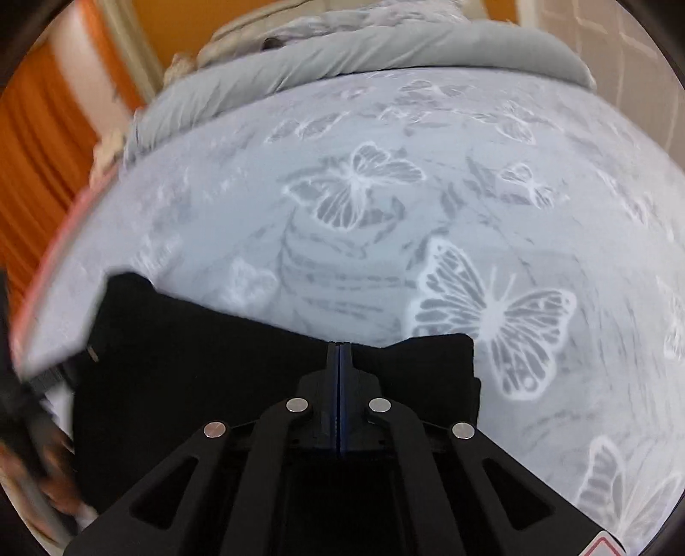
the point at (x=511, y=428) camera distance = 4 in
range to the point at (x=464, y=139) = 10 in
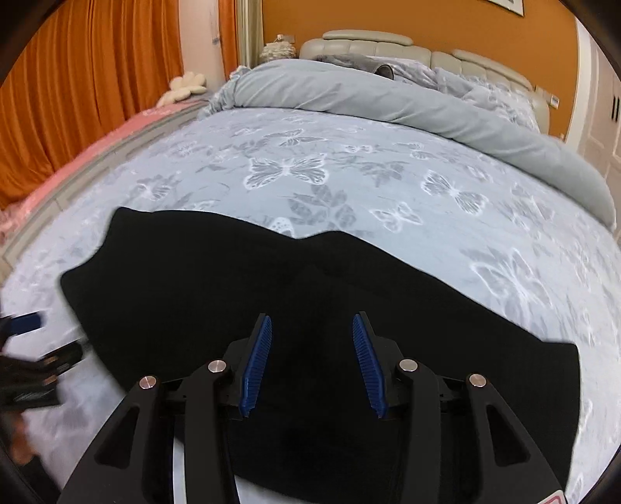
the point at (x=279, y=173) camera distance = 15 in
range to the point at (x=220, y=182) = 15 in
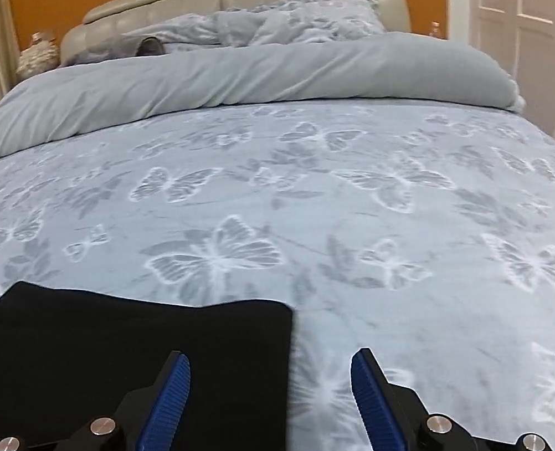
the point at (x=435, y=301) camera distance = 11 in
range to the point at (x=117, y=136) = 30 in
